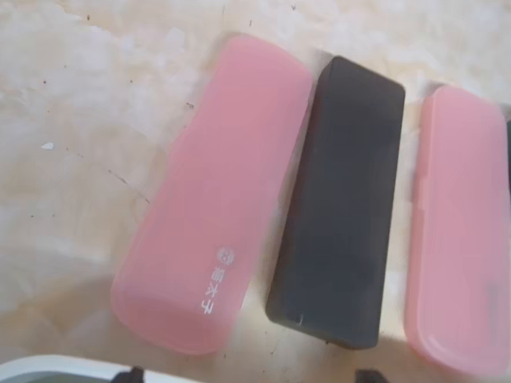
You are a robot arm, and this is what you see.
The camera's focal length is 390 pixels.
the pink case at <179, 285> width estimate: 3 inches
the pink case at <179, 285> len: 8 inches
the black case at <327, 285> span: 7 inches
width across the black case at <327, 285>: 3 inches
